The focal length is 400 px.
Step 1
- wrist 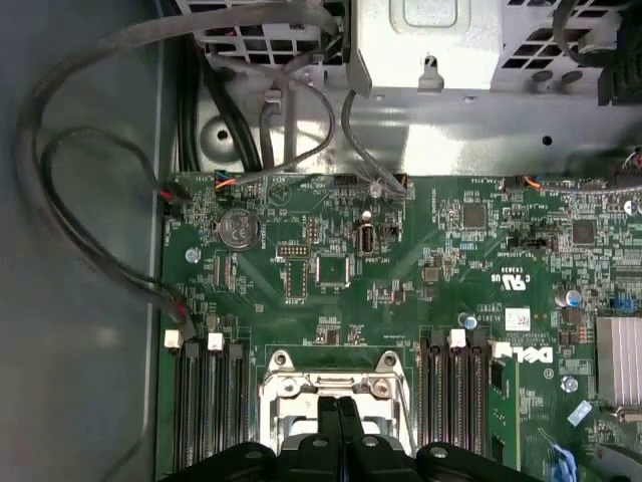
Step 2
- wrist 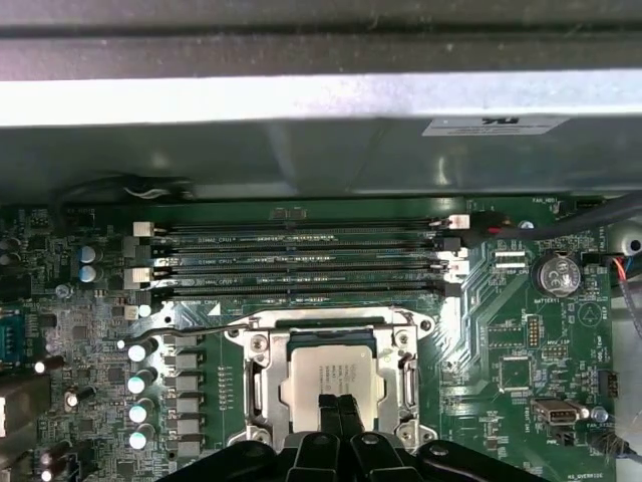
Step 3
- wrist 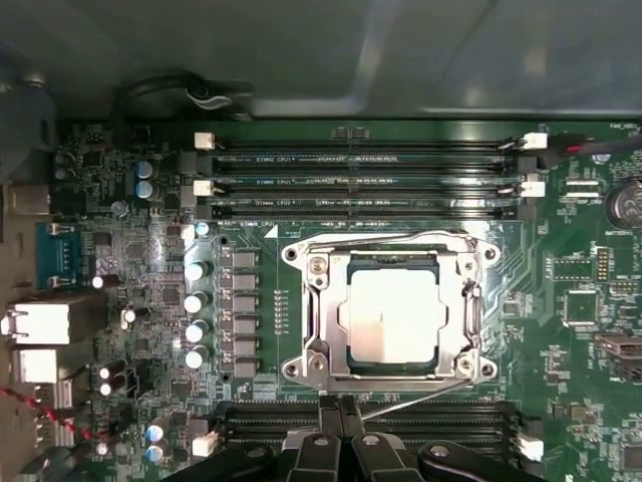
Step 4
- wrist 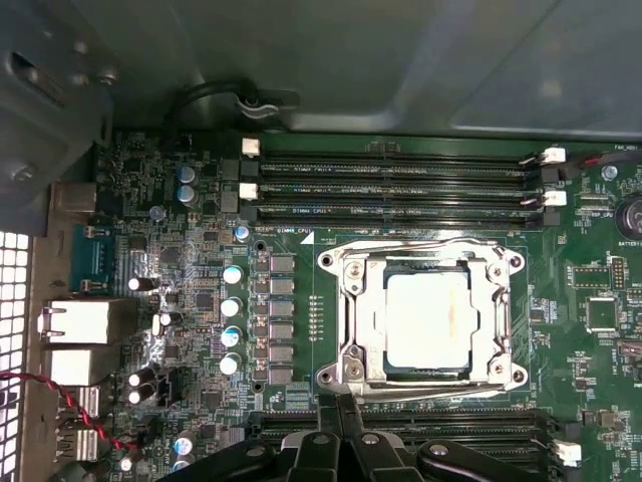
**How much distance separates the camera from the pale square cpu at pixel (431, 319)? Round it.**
0.18 m

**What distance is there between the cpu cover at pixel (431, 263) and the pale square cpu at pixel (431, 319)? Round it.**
0.03 m

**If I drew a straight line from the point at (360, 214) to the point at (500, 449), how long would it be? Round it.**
0.13 m

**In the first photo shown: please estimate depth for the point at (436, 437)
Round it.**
0.20 m

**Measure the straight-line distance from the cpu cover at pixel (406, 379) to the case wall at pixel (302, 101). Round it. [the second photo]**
0.17 m

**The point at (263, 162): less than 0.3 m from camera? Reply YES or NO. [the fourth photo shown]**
YES

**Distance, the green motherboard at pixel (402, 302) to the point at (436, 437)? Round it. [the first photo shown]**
0.07 m

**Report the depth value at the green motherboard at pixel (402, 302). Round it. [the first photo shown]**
0.20 m

